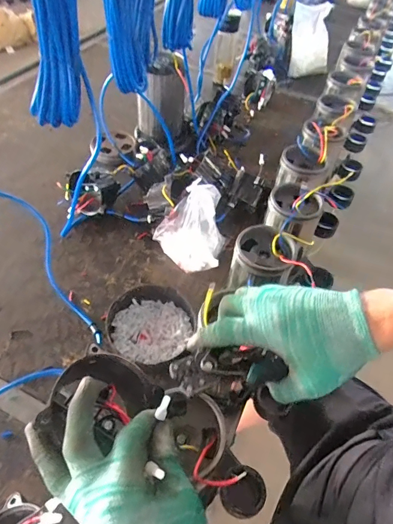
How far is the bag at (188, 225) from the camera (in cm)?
72.4
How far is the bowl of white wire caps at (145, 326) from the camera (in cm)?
62.4
